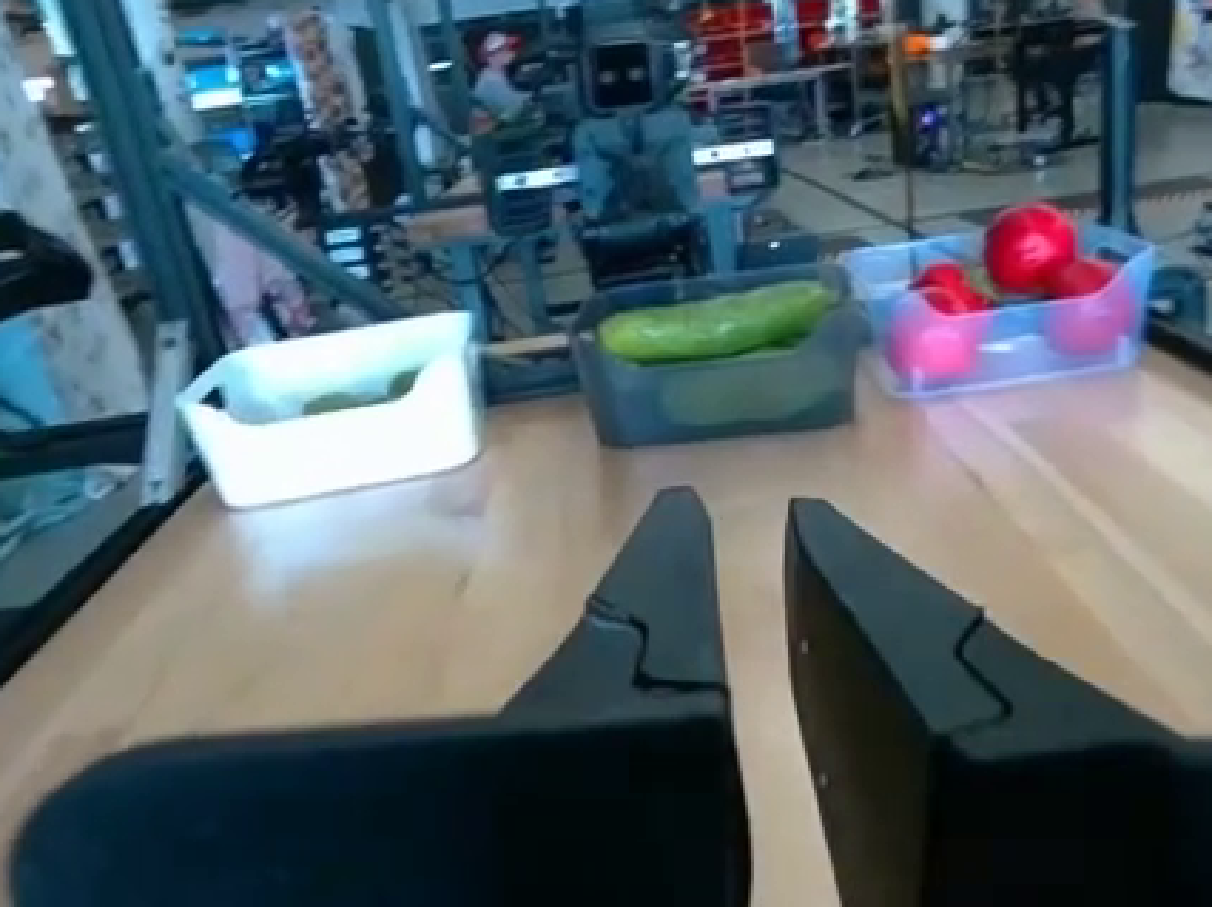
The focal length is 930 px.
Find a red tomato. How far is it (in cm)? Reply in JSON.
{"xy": [1031, 240], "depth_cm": 68.4}
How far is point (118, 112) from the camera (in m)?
0.67
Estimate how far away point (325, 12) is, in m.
3.58
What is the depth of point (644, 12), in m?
0.58
